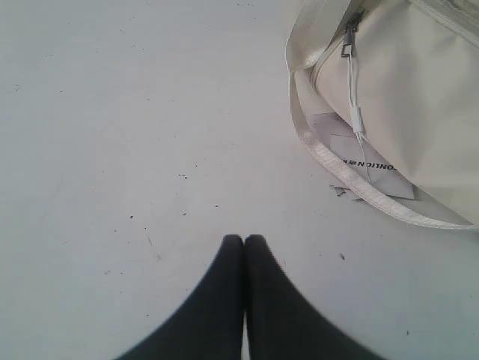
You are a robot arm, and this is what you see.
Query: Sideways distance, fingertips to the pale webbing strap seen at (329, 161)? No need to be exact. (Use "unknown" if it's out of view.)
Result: 7 cm to the right
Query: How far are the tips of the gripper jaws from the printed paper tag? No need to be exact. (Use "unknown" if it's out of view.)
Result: 22 cm
